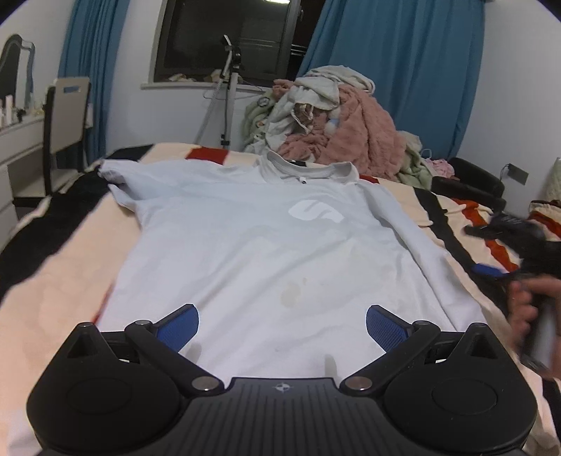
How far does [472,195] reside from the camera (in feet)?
3.883

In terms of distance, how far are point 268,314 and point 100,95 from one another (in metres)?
1.921

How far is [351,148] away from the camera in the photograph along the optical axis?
1113mm

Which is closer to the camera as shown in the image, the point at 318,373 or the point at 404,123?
the point at 318,373

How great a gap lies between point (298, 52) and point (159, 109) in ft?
3.475

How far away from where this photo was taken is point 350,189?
0.583 meters

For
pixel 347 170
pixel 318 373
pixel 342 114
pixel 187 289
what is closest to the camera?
pixel 318 373

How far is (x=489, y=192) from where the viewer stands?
1333mm

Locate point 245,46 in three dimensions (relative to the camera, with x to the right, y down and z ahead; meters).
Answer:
(-0.253, -1.364, 1.407)

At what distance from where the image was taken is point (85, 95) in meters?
0.898

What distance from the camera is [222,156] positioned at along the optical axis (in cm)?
62.3

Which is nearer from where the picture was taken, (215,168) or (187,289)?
(187,289)

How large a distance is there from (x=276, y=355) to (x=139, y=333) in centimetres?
15.5

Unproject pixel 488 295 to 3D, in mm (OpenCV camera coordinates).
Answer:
(400, 99, 385)

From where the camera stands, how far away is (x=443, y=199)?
2.360 feet

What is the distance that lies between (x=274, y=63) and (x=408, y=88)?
3.191 ft

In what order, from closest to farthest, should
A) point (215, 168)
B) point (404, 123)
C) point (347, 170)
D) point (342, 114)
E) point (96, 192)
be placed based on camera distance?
point (96, 192), point (215, 168), point (347, 170), point (342, 114), point (404, 123)

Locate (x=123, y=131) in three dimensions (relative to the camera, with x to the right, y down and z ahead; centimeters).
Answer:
(-114.5, -81.7, 149.6)

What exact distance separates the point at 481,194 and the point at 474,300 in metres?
1.289

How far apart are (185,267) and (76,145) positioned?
142.5 cm

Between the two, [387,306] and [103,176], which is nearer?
[387,306]

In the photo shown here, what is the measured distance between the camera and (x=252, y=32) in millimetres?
1350

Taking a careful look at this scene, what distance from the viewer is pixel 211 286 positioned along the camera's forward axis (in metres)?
0.271
